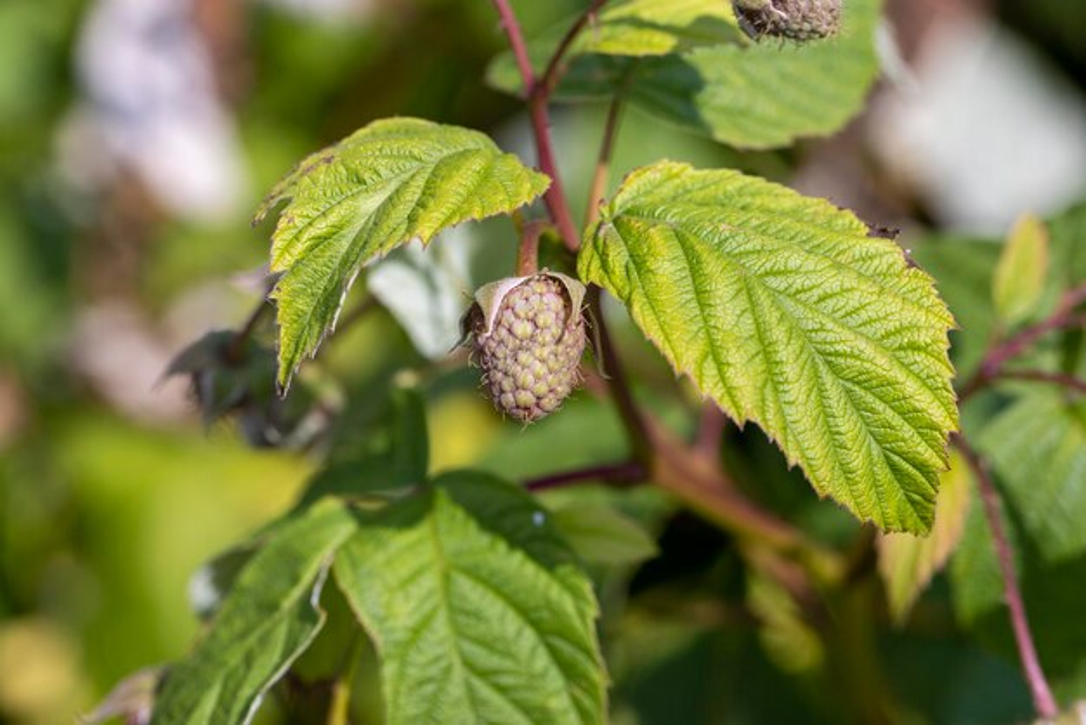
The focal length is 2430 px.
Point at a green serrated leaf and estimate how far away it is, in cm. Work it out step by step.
Location: (790, 328)
Opposite edges: (623, 182), (946, 463)
Size in pixels = sqrt((946 - 623)^2 + (463 - 182)^2) = 428 px
Real size: about 5.4 cm
Distance from the camera = focal length * real size / size in pixels = 2430 * 5.4 / 428 = 30.7 cm
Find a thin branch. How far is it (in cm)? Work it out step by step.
Location: (1010, 585)
Opposite edges: (961, 436), (1048, 717)
Size in pixels = sqrt((1048 - 961)^2 + (717 - 436)^2) = 294 px
Real size: about 4.3 cm
Distance from the camera = focal length * real size / size in pixels = 2430 * 4.3 / 294 = 35.5 cm
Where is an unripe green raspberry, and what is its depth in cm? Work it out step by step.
Location: (528, 342)
Opposite edges: (524, 422), (533, 274)
Size in pixels = sqrt((533 - 524)^2 + (422 - 274)^2) = 148 px
Real size: about 1.8 cm
Distance from the camera = focal length * real size / size in pixels = 2430 * 1.8 / 148 = 29.6 cm
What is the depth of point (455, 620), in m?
0.339
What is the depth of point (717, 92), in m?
0.378
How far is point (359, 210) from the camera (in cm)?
30.9
